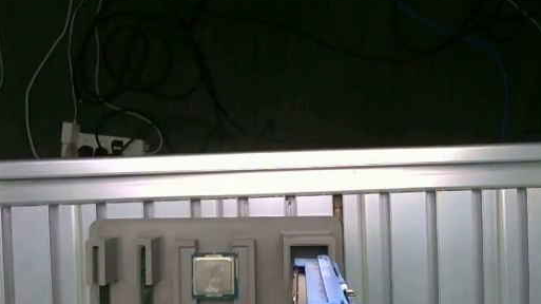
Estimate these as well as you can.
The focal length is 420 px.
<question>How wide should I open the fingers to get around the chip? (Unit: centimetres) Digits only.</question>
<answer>3.5</answer>
